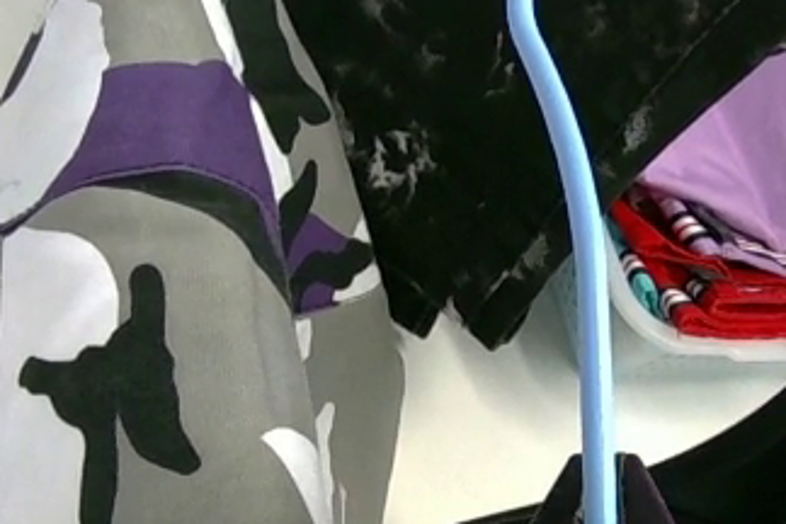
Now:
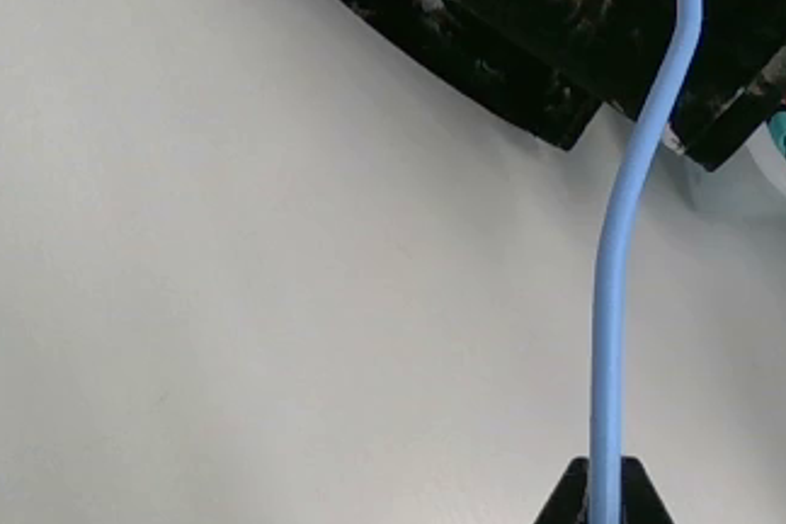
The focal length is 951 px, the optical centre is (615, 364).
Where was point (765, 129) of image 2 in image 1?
[626, 284]
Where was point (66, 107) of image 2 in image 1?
out of view
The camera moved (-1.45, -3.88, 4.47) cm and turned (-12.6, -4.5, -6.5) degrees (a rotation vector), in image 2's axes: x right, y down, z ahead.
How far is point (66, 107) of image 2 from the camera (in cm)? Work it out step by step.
In image 1: out of view, so can't triangulate
Depth: about 37.7 cm
